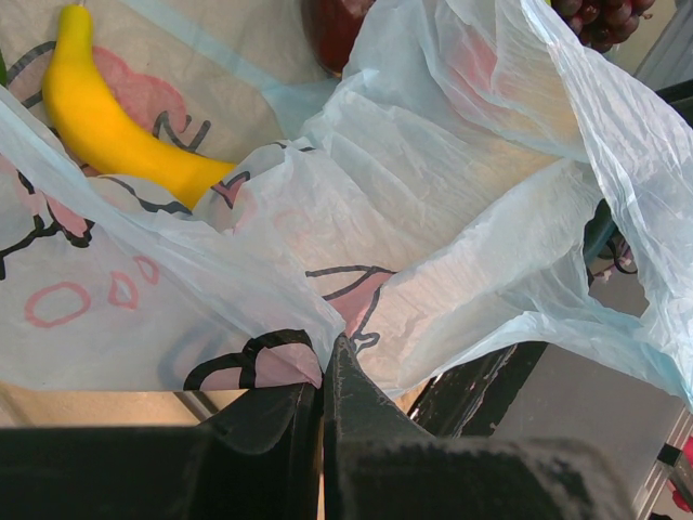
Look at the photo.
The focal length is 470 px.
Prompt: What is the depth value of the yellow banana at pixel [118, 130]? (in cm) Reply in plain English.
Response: The camera is 24 centimetres from the yellow banana at pixel [118, 130].

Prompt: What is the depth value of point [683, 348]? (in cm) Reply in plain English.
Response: The camera is 14 centimetres from point [683, 348].

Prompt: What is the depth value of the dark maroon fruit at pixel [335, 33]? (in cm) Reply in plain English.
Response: The camera is 30 centimetres from the dark maroon fruit at pixel [335, 33].

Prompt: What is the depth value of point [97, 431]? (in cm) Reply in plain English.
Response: The camera is 3 centimetres from point [97, 431].

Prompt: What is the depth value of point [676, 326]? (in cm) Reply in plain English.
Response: The camera is 14 centimetres from point [676, 326].

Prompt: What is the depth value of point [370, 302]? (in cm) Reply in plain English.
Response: The camera is 16 centimetres from point [370, 302].

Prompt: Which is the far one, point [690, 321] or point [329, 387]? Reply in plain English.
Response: Point [690, 321] is the more distant one.

